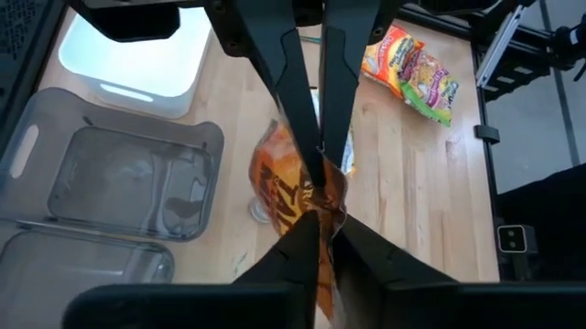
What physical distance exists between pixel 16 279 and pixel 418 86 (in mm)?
601

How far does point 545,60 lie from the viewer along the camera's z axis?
2.233 feet

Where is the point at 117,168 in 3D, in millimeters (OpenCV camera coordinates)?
(-226, 1, 375)

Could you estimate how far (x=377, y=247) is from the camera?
7.4 cm

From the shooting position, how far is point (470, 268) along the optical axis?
48.5 cm

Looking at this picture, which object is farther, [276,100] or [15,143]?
[15,143]

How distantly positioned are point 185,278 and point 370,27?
14.27 inches

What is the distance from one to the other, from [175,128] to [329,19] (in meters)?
0.317

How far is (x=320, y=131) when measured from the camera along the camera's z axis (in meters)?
0.103

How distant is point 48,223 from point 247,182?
23.1 centimetres

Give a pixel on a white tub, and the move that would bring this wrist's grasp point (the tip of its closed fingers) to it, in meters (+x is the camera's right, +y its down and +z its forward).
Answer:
(137, 55), offset (-0.214, -0.165, 0.271)

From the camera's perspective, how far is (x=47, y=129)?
1.053 ft

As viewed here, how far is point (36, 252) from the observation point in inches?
12.92

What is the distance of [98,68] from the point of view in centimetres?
34.1

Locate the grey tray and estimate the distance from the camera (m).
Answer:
[128,183], 0.375 m

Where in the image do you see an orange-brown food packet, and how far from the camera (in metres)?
(288, 187), 0.126 metres

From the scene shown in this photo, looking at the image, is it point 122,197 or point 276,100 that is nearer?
point 276,100

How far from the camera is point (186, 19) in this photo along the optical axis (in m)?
0.425

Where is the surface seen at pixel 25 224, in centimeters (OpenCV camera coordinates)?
(-29.6, 6.2, 32.1)

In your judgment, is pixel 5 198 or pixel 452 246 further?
pixel 452 246
